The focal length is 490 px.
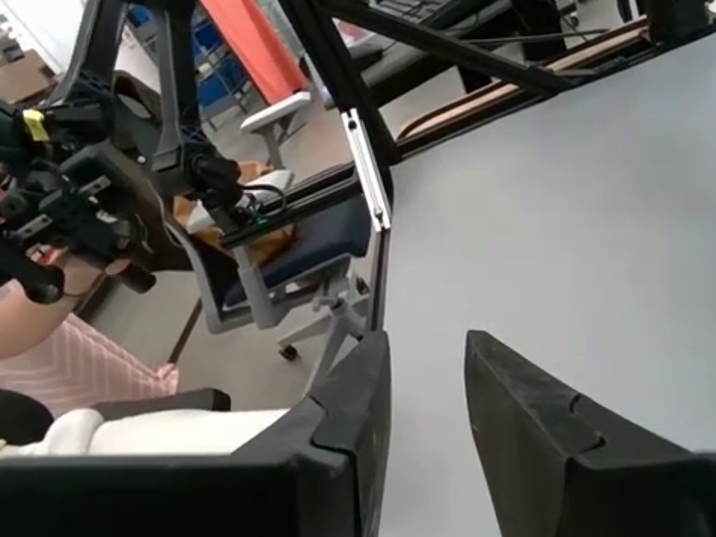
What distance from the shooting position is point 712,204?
35.1 centimetres

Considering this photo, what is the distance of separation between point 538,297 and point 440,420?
12.3 centimetres

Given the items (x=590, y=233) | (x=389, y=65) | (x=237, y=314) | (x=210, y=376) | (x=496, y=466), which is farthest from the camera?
(x=210, y=376)

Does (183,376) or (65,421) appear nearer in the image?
(65,421)

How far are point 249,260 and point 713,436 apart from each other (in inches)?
42.14

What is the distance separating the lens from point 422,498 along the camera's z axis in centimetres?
28.7

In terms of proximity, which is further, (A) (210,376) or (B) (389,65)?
(A) (210,376)

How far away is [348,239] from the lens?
1251 millimetres

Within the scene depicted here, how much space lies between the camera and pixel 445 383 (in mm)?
347

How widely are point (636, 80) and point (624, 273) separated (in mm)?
322

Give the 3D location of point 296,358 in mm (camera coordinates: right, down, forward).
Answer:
(-225, 331, 1798)

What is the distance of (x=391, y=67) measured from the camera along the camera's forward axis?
88.2 cm

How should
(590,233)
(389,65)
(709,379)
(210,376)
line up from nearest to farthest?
(709,379) < (590,233) < (389,65) < (210,376)

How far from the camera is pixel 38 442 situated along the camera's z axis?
28.02 inches

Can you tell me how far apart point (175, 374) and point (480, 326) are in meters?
2.006

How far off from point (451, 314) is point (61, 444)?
583 mm

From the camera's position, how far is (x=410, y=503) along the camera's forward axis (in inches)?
11.36

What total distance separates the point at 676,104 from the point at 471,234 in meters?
0.245

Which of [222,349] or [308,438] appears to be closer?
[308,438]

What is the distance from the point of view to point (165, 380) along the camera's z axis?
7.021 feet

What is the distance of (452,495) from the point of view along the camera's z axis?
0.279 metres

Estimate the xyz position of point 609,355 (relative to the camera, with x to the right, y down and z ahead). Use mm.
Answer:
(161, 55, 300)

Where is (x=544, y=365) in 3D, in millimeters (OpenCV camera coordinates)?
(126, 65, 319)
